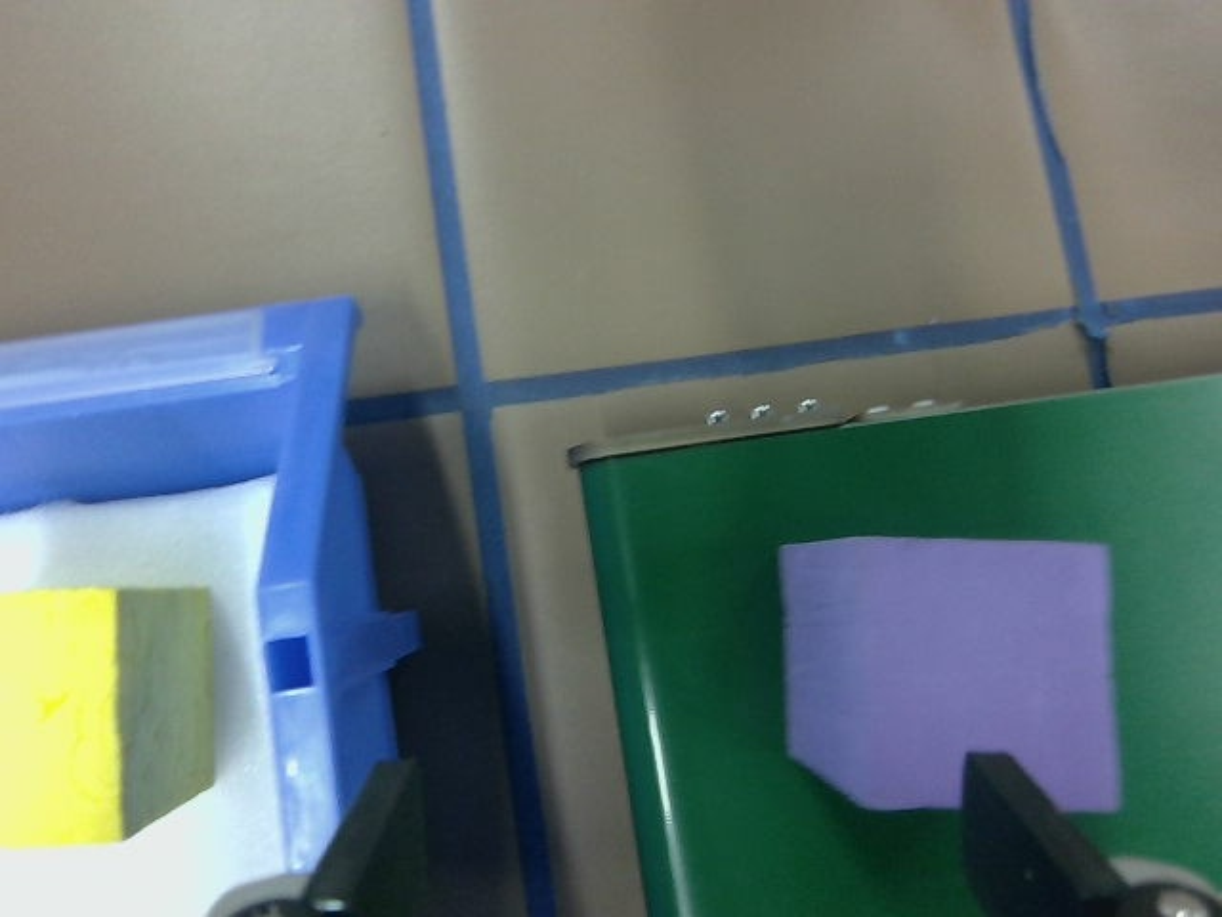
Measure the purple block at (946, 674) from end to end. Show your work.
True size ≈ 8.7 cm
Edges: (785, 674), (1110, 674)
Apparent size = 1110 − 785 = 325 px
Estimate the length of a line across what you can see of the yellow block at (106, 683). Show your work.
True size ≈ 6.0 cm
Edges: (106, 589), (106, 841)
Apparent size = 841 − 589 = 252 px
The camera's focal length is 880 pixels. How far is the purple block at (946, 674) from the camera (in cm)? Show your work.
Distance = focal length × true size / apparent size = 880 × 8.7 / 325 = 23.6 cm
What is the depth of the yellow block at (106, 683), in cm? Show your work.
Distance = focal length × true size / apparent size = 880 × 6.0 / 252 = 21.0 cm
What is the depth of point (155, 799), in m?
0.230
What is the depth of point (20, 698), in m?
0.214
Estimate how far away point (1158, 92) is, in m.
0.364
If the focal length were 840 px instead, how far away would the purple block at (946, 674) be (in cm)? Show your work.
Distance = focal length × true size / apparent size = 840 × 8.7 / 325 = 22.5 cm
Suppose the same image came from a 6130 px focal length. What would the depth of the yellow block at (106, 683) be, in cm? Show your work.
Distance = focal length × true size / apparent size = 6130 × 6.0 / 252 = 146.0 cm
